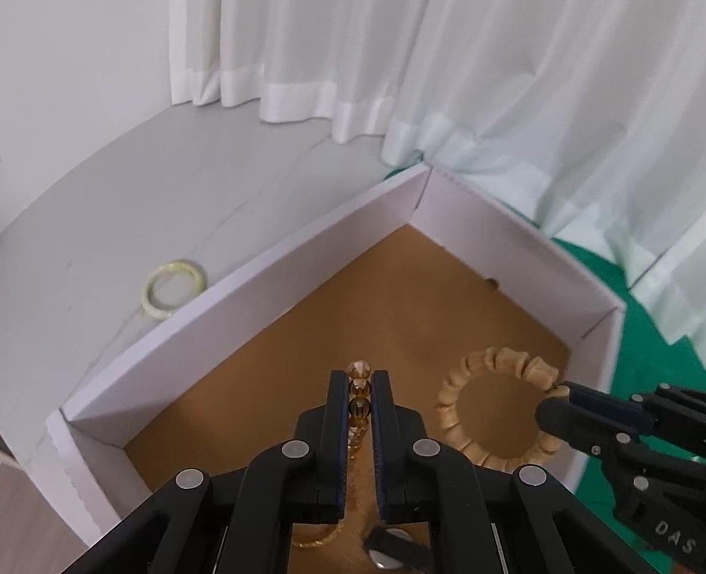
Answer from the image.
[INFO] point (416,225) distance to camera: 45.7 cm
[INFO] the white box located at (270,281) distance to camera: 28.1 cm
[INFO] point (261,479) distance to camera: 5.6 cm
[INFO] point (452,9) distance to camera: 35.3 cm
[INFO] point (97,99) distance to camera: 42.9 cm
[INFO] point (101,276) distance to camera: 34.1 cm
